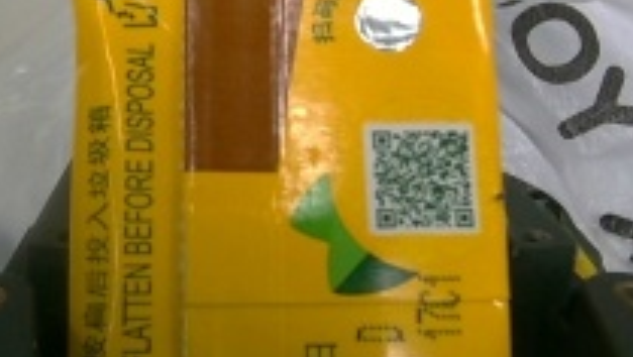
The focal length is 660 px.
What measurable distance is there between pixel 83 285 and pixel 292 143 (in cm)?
2.8

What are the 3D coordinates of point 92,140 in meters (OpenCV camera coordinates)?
(-0.025, -0.004, 0.072)

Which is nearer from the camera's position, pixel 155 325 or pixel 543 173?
pixel 155 325

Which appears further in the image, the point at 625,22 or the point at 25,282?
the point at 625,22

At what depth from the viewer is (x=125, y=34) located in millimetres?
73

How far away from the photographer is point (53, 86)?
0.622ft

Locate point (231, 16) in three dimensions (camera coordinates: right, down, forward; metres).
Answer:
(-0.010, -0.018, 0.073)

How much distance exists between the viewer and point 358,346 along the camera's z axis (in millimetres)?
71

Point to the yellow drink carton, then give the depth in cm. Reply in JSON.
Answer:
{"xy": [292, 243], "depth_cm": 7.1}

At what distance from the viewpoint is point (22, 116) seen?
0.191 m

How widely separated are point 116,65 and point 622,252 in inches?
7.48

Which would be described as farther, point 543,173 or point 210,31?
point 543,173

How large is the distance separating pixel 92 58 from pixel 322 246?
3.4 centimetres

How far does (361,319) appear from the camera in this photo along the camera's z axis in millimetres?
71

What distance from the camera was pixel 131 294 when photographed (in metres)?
0.071

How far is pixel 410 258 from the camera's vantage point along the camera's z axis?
0.237 feet

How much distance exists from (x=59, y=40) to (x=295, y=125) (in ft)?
0.479

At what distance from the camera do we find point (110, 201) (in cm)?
7.2
